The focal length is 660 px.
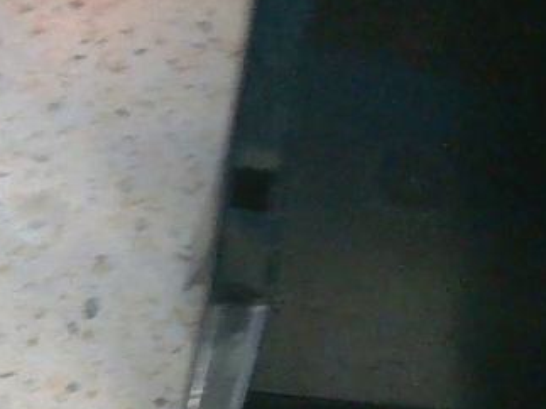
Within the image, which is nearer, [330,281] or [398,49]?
[330,281]

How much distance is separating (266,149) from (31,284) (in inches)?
3.58

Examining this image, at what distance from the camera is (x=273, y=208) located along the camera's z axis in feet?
0.332

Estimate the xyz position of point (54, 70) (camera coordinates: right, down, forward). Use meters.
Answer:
(-0.059, -0.036, 0.181)

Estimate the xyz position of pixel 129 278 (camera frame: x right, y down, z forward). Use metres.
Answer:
(-0.037, 0.019, 0.171)

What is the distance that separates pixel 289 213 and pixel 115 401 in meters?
0.067

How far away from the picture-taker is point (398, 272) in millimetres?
183

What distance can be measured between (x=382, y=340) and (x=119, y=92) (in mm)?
99

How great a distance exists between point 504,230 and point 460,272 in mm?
20

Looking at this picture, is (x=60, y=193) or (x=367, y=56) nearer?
(x=60, y=193)

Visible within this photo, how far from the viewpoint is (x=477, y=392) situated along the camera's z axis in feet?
0.585

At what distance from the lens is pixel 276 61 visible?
108 millimetres

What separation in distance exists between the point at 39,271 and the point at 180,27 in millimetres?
79

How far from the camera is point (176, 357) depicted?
16.8 cm

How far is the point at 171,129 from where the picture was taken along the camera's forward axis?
0.602ft

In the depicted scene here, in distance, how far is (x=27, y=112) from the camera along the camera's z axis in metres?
0.177

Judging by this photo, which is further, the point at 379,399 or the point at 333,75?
the point at 333,75

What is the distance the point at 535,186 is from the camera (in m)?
0.198

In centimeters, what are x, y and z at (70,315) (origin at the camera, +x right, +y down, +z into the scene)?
(-5.1, 2.8, 16.6)

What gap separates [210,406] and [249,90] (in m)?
0.053

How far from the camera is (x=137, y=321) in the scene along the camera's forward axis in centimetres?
16.8
